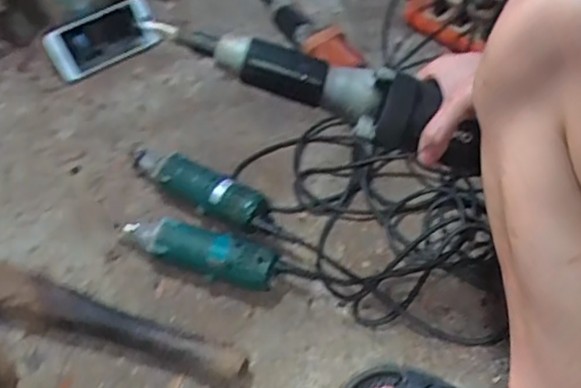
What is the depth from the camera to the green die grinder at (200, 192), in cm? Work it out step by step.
Edges: (133, 152), (263, 214)
Actual size across the line of sight ~ 18.1 cm
Size in pixels = sqrt((263 - 133)**2 + (214 - 152)**2) = 144 px
Focal length ~ 630 px
Depth = focal length * actual size / size in pixels = 630 * 18.1 / 144 = 79.2 cm
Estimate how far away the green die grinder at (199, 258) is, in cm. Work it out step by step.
Edges: (122, 227), (272, 275)
Actual size across the line of sight ~ 18.4 cm
Size in pixels = sqrt((272 - 122)**2 + (275 - 227)**2) = 157 px
Depth = focal length * actual size / size in pixels = 630 * 18.4 / 157 = 73.8 cm
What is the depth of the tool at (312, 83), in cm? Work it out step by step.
Edges: (141, 27), (479, 134)
Actual size across the line of sight ~ 30.1 cm
Size in pixels = sqrt((479 - 141)**2 + (134 - 27)**2) = 355 px
Depth = focal length * actual size / size in pixels = 630 * 30.1 / 355 = 53.4 cm
